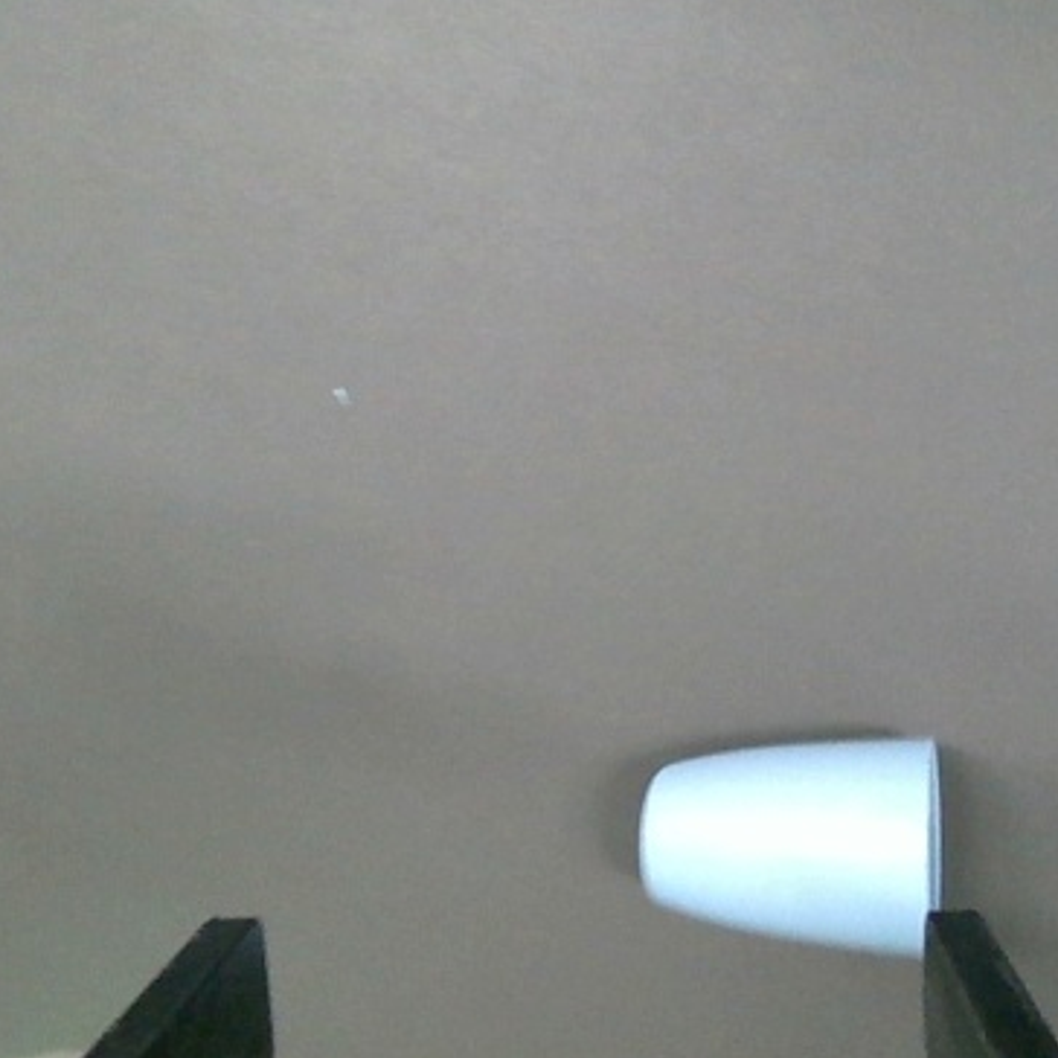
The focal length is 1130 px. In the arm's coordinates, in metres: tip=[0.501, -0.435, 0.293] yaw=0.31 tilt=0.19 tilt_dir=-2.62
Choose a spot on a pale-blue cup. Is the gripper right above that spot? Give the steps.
Pale-blue cup: pixel (797, 838)
Where the gripper would land: (781, 621)
Offset right in the image ≈ 0.011 m
Offset up in the image ≈ -0.067 m
Image right, in the arm's axes = (cos(yaw), sin(yaw)) = (cos(0.31), sin(0.31)) = (0.952, 0.305)
Image up, in the arm's axes = (-sin(yaw), cos(yaw)) = (-0.305, 0.952)
Move = offset right * image right + offset up * image up = 0.011 * (0.952, 0.305) + (-0.067) * (-0.305, 0.952) = (0.031, -0.060) m
Target = tip + move = (0.501, -0.435) + (0.031, -0.060) = (0.532, -0.495) m
Distance to move = sqrt(0.031^2 + (-0.060)^2) = 0.068 m
Lined up (within 0.02 m)? 0.068 >= 0.02, so no
